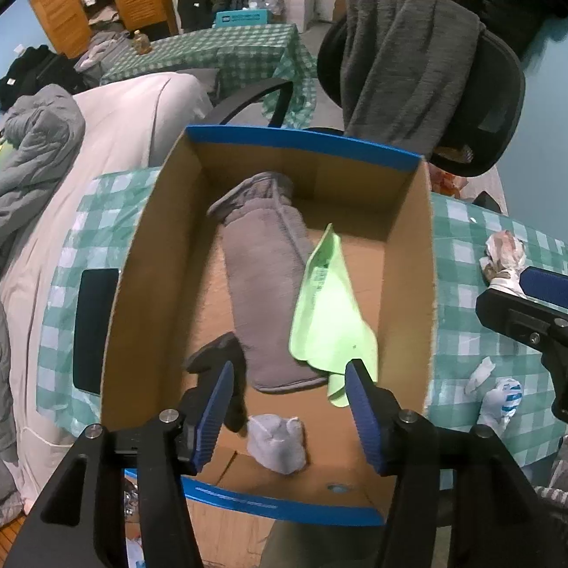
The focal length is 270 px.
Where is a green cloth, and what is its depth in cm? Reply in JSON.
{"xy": [328, 315], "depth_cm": 24.7}
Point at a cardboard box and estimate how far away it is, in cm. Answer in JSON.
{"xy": [136, 280], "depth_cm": 19.7}
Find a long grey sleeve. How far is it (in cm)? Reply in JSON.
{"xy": [265, 284], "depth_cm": 23.7}
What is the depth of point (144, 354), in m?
0.22
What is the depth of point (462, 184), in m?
0.73
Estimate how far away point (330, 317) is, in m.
0.25
